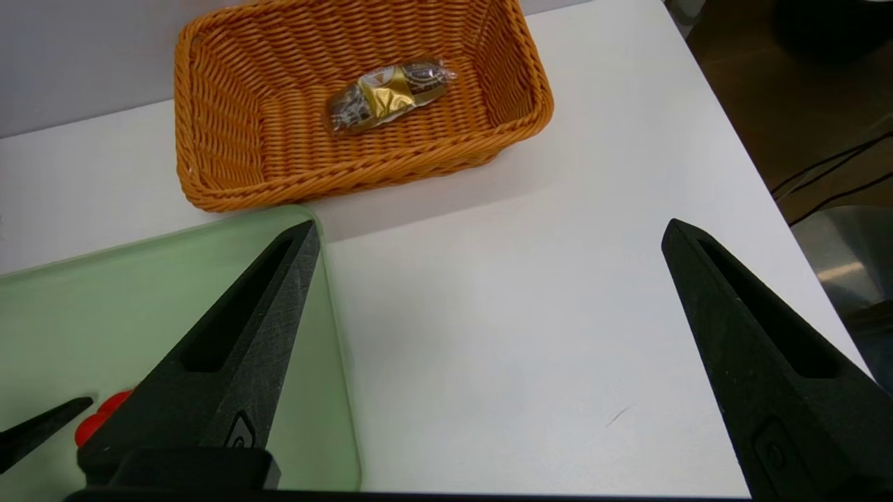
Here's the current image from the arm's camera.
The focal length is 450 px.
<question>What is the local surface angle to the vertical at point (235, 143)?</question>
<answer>19°.</answer>
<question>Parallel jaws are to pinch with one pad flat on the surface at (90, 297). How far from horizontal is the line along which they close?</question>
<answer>89°.</answer>
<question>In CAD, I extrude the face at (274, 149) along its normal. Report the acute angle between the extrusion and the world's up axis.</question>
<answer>1°.</answer>
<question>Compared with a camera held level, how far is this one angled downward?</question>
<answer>69°.</answer>
